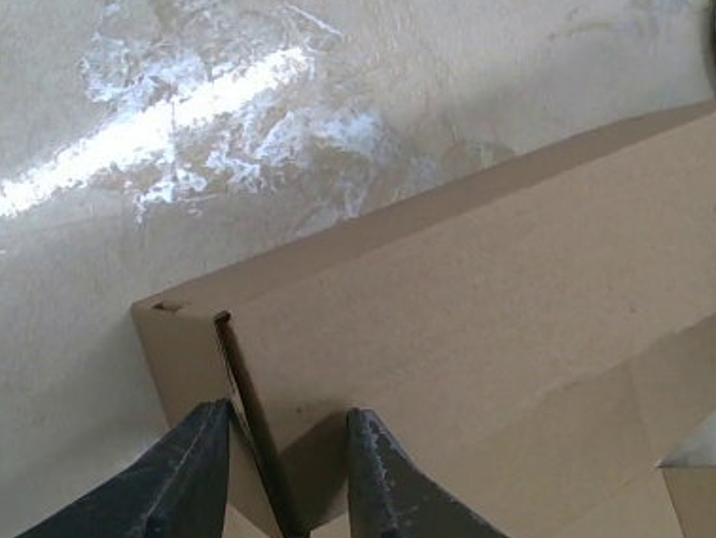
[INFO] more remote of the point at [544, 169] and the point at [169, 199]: point at [169, 199]
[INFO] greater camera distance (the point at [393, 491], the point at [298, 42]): point at [298, 42]
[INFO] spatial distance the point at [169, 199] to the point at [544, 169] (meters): 0.110
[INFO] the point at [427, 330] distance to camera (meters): 0.155
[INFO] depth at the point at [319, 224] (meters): 0.245
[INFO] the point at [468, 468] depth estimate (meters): 0.263
